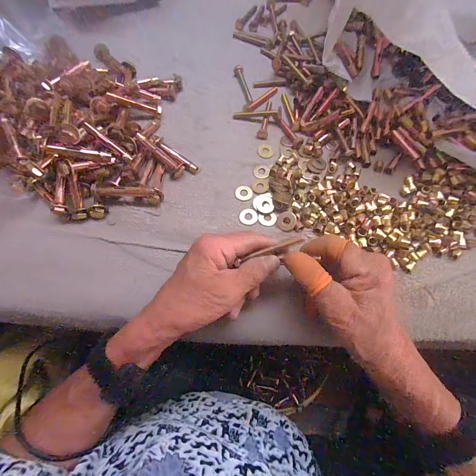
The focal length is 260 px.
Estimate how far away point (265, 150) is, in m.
0.322
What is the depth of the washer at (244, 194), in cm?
30.1
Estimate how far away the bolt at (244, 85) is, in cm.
36.0
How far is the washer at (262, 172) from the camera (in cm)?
31.3
